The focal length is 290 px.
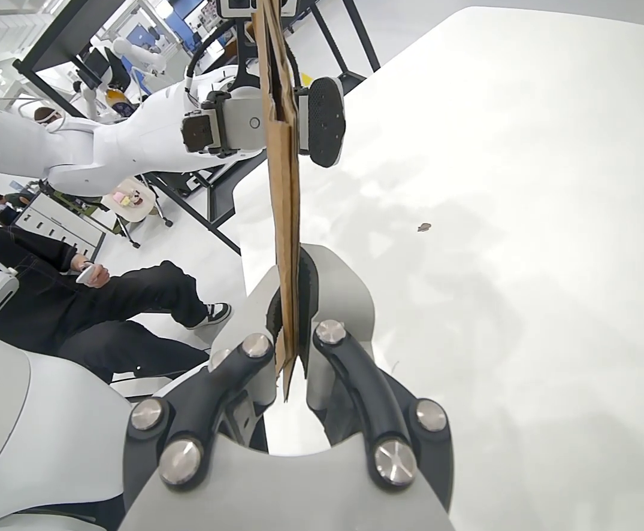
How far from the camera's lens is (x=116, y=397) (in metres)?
0.402

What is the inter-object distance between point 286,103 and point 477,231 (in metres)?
0.266

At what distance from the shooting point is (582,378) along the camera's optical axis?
0.197 m

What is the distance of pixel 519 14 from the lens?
17.37 inches

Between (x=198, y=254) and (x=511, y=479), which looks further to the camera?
(x=198, y=254)

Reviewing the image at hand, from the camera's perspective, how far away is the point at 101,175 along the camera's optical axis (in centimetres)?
38.2

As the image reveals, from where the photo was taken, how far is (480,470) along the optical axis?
0.198 m

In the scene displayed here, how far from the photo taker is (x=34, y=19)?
330.0 cm

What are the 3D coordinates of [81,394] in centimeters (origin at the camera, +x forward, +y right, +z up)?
(33.7, -30.4, -16.6)

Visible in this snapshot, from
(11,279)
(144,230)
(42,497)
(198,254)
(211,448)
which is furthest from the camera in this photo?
(144,230)

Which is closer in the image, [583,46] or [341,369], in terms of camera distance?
[341,369]

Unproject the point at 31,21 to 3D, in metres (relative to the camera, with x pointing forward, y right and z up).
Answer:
(3.264, -4.086, 3.466)

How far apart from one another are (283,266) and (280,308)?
0.017m

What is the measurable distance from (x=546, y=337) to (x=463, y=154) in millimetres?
224

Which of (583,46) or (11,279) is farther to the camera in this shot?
(11,279)

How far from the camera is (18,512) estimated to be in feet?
0.852

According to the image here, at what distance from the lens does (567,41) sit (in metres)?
0.359

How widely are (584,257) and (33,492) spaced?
1.847 ft

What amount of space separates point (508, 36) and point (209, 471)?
615 millimetres

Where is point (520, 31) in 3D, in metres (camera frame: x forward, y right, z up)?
(0.417, 0.299, 0.347)

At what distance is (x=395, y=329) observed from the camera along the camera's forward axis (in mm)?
279

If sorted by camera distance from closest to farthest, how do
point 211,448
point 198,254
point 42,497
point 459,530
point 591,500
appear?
point 211,448
point 591,500
point 459,530
point 42,497
point 198,254

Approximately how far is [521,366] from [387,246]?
16.4cm
